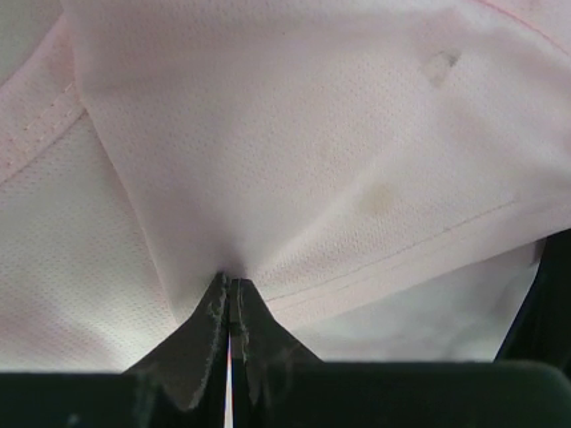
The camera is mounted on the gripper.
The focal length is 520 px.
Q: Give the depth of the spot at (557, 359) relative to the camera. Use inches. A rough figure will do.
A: 7 in
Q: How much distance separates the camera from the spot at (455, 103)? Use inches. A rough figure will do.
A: 6 in
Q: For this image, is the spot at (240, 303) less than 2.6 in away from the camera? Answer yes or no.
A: no
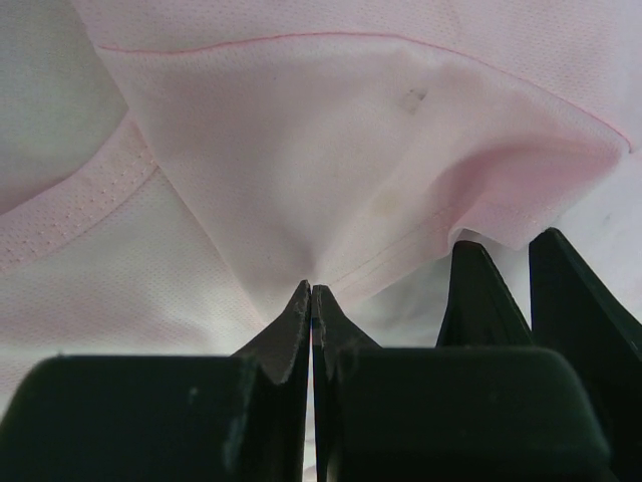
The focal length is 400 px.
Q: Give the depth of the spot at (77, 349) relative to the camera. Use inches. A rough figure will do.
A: 5 in
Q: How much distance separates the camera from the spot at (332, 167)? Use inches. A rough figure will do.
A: 5 in
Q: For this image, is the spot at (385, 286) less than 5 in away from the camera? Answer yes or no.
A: no
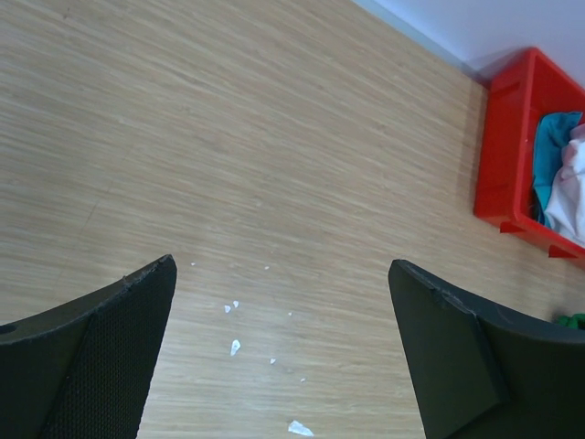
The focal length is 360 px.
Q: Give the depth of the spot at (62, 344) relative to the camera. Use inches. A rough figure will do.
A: 3 in
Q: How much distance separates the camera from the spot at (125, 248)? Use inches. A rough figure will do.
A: 13 in
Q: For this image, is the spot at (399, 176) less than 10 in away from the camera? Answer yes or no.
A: no
